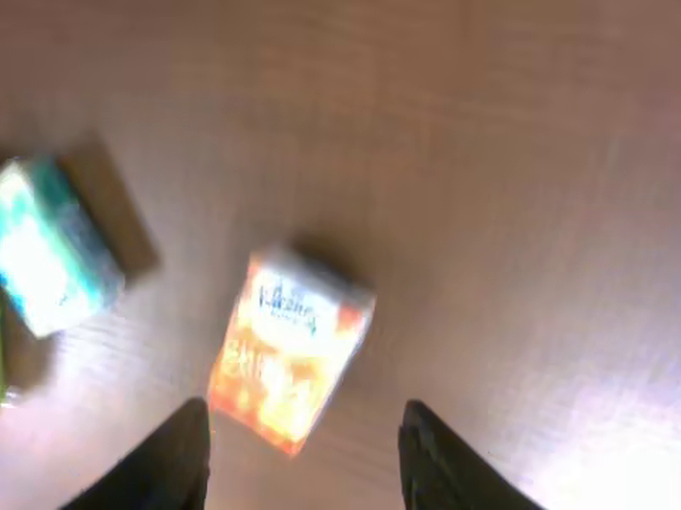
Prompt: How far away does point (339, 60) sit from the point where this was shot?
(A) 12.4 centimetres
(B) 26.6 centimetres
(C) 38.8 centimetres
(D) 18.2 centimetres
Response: D

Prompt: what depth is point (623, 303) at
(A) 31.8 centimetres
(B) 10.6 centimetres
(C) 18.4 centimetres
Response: C

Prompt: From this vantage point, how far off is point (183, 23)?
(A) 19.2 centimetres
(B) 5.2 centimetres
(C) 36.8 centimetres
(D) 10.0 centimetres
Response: A

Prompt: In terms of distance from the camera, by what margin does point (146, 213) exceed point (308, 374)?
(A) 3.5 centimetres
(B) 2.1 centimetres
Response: A

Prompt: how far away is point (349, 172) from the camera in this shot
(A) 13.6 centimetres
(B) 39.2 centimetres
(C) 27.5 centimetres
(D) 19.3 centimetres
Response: D

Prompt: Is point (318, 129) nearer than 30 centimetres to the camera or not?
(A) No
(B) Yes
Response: B

